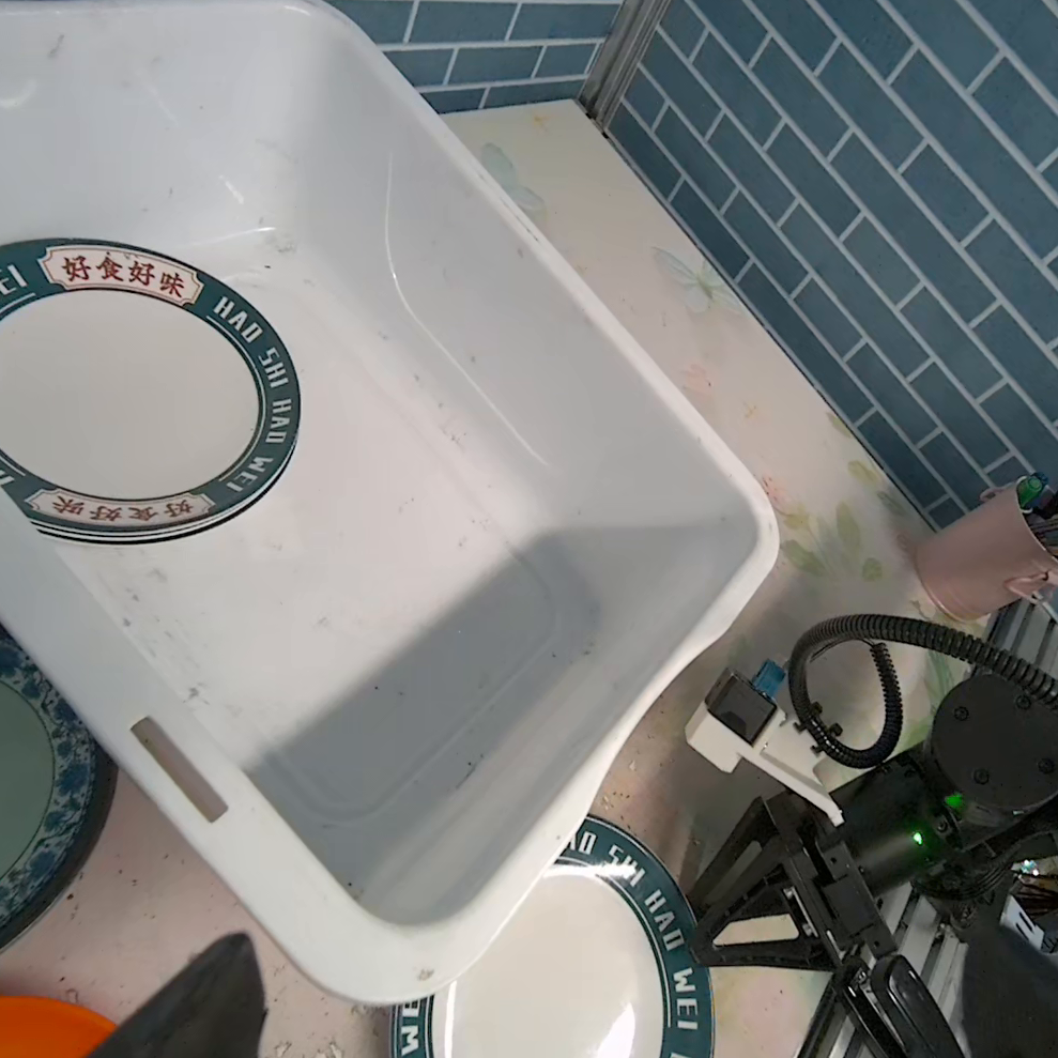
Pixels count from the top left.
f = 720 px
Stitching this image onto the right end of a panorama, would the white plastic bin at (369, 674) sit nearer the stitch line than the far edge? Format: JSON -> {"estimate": "yes"}
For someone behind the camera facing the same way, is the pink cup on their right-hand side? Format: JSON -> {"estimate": "yes"}
